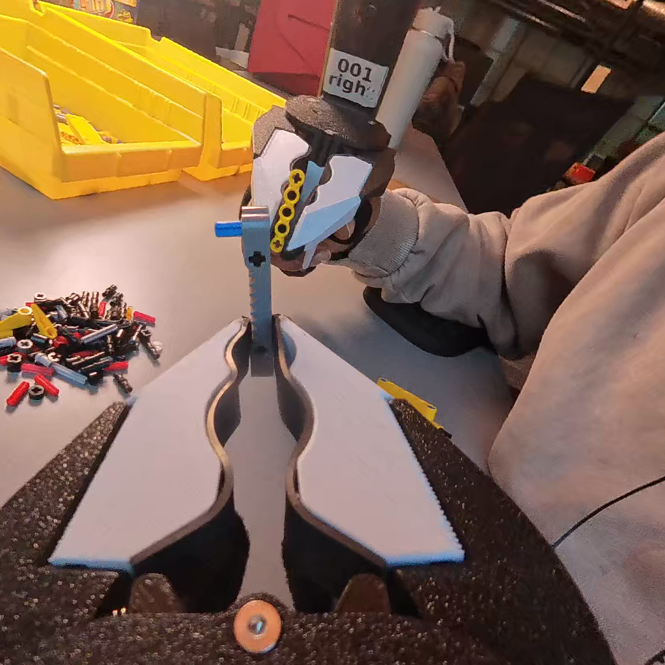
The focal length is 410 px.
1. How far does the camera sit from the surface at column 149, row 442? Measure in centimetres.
7.8 cm
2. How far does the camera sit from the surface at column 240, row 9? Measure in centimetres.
103.1 cm
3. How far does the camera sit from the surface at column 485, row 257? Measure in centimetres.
44.4 cm
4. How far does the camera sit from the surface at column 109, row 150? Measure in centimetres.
36.3 cm
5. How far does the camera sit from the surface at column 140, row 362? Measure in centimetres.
25.2 cm
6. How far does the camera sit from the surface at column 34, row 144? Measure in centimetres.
32.7 cm
